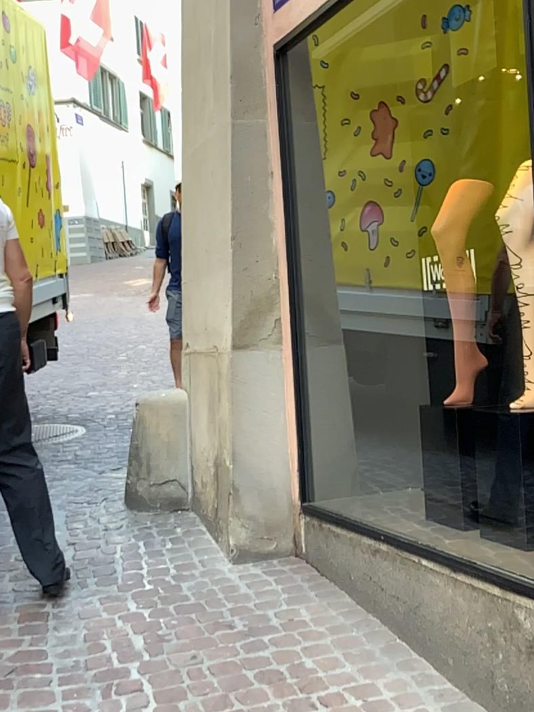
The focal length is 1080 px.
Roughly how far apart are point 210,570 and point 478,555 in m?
1.38

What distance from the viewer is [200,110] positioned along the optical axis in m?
4.42

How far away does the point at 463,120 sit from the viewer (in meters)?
3.89

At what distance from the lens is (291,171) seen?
13.9ft

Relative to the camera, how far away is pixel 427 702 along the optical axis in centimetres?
294

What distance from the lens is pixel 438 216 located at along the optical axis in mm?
3551

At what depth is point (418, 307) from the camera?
4228mm

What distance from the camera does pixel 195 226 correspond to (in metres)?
4.53

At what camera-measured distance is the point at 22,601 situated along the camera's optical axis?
12.6 feet

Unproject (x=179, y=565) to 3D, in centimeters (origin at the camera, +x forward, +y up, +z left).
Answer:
(414, -79, 33)

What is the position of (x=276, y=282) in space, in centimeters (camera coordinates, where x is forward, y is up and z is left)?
(421, 29, -4)

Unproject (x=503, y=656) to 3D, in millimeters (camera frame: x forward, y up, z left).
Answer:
(2767, -778, -612)

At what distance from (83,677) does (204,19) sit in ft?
8.36

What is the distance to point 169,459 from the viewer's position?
4777 millimetres
